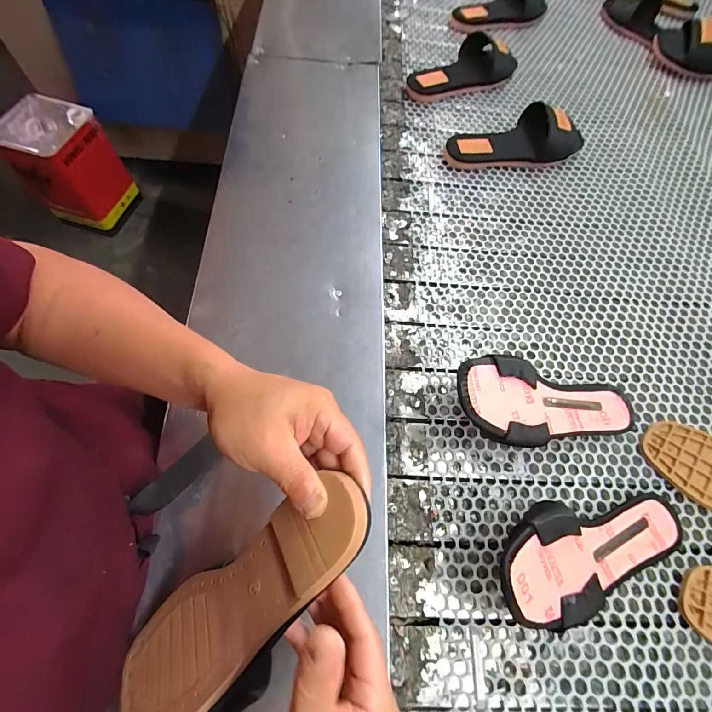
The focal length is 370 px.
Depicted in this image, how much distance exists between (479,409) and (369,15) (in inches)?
32.09

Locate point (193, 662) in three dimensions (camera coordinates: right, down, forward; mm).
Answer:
(-113, 213, 254)

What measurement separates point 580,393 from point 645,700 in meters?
0.292

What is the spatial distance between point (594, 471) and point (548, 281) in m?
0.268

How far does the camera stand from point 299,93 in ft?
2.112

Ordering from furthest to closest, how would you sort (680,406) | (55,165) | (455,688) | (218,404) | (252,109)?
(55,165) > (252,109) > (680,406) > (455,688) > (218,404)

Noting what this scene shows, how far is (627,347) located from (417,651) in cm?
45.4

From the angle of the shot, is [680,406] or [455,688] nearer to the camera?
[455,688]

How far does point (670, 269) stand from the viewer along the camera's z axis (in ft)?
1.832

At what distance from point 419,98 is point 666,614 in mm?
819

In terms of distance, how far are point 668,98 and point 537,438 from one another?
31.98 inches

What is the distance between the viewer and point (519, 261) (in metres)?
0.546

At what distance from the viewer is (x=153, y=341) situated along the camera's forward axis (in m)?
0.273

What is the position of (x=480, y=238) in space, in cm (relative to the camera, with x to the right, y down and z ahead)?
(19.1, -18.1, 55.9)

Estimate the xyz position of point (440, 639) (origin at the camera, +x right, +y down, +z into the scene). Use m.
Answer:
(0.082, 0.273, 0.353)

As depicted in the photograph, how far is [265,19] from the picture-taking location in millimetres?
719

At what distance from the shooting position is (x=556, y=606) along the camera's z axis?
1.064 feet

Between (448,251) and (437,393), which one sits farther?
(448,251)

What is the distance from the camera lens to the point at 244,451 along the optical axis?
0.235 m

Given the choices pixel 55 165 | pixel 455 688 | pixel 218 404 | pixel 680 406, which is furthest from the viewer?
pixel 55 165

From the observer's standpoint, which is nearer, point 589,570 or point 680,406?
point 589,570

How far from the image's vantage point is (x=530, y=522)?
336mm

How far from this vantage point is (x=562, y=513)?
35.2cm
